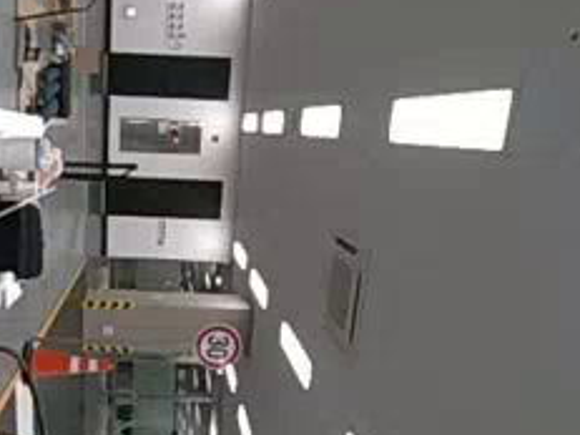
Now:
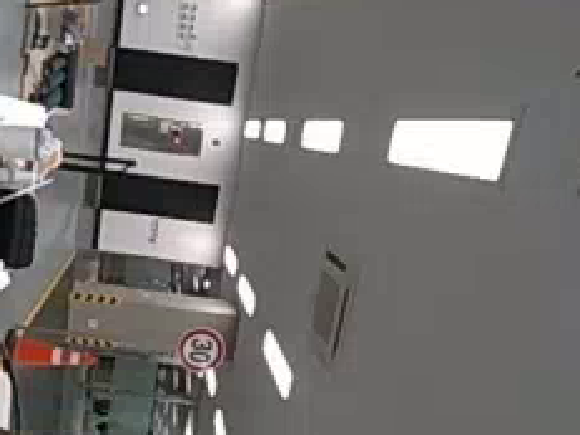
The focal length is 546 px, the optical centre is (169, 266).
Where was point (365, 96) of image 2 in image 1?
[362, 75]
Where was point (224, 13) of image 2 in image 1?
[213, 9]
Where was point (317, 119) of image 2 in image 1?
[315, 106]
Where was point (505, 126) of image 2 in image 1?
[505, 95]
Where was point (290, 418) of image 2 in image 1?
[312, 407]
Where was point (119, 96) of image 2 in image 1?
[115, 102]
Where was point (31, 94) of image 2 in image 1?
[28, 106]
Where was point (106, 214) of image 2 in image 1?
[112, 220]
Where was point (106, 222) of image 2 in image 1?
[113, 228]
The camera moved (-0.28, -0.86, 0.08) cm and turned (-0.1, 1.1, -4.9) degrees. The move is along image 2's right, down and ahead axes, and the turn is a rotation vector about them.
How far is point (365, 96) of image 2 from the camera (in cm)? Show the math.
Same point in image 1: (362, 75)
Lens distortion: small
Without the rotation = (362, 75) rotated by (0.1, -1.1, 4.9) degrees = (366, 92)
Disparity in y = 92 − 96 = -4 px, too small to triangulate
Estimated depth ≈ 411.2 cm
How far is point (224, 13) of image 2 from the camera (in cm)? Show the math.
Same point in image 1: (213, 9)
Lens distortion: small
Without the rotation = (213, 9) rotated by (0.1, -1.1, 4.9) degrees = (224, 13)
Disparity in x = 224 − 224 = 0 px, too small to triangulate
Estimated depth ≈ 898.5 cm
